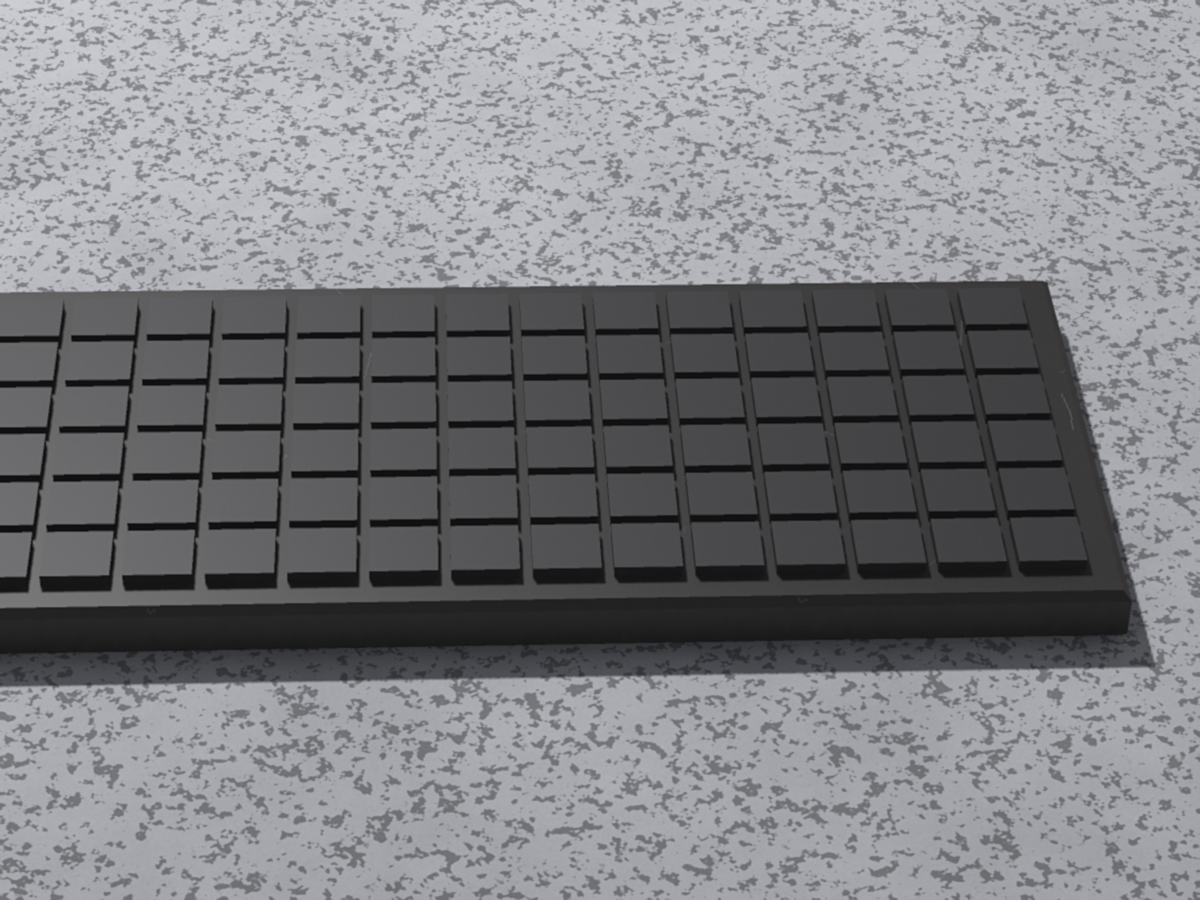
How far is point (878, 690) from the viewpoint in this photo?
0.776 metres

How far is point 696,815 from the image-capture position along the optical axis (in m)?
0.742

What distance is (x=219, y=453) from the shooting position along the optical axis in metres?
0.814

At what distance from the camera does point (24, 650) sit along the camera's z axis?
0.777 m

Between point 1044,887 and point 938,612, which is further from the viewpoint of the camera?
point 938,612

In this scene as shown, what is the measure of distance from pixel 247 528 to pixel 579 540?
7.9 cm

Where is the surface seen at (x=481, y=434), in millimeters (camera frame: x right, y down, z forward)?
(-29, -4, 822)

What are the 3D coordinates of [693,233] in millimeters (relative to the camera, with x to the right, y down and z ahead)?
(26, -59, 923)

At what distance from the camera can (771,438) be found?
32.38 inches

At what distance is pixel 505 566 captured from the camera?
2.566ft

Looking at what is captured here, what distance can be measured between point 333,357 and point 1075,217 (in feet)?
0.725

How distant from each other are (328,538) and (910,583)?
13.7 cm

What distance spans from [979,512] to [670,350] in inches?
3.89

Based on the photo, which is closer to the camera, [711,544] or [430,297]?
[711,544]

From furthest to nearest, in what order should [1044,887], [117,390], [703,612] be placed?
1. [117,390]
2. [703,612]
3. [1044,887]

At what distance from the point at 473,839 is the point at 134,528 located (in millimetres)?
121

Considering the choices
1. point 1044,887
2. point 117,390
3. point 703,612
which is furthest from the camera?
point 117,390

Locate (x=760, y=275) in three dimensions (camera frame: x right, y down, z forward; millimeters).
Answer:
(43, -47, 908)

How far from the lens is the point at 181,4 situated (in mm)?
1015

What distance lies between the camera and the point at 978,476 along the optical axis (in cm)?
81.2

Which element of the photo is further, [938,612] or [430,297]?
[430,297]

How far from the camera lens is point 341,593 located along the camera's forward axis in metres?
0.778

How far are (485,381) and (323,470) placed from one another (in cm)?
5.5
